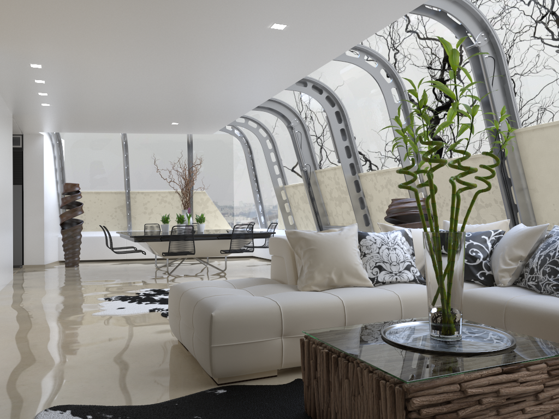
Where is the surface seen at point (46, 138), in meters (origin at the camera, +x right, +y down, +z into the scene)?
(-5.20, -1.58, 10.82)

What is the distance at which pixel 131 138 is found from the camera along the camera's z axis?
11.7 metres

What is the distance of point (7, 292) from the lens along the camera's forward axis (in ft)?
22.6

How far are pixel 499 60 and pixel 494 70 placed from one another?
192mm

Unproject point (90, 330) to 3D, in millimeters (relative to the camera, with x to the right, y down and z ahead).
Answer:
(-1734, 1117, 4451)

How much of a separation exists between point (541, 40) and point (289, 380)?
4.00 m

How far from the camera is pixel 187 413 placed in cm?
251

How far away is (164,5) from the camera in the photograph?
4257 millimetres

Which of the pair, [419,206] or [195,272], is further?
[195,272]

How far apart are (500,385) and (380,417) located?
1.60ft

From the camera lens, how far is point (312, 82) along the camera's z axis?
7.80 m

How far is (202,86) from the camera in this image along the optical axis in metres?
6.90

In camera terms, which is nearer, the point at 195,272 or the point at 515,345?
the point at 515,345

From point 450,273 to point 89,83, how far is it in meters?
5.93

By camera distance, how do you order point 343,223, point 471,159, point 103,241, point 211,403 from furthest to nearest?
1. point 103,241
2. point 343,223
3. point 471,159
4. point 211,403

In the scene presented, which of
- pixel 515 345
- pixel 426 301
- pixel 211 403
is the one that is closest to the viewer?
pixel 515 345

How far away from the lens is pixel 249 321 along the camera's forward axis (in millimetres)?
2958

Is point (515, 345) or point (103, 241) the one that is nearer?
point (515, 345)

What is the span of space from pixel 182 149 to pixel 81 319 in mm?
7546

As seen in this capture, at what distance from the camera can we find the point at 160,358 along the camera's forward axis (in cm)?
355

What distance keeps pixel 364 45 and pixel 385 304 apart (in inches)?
159

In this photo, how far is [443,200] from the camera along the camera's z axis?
643 cm

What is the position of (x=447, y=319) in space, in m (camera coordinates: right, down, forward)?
(0.80, 0.53, 2.30)
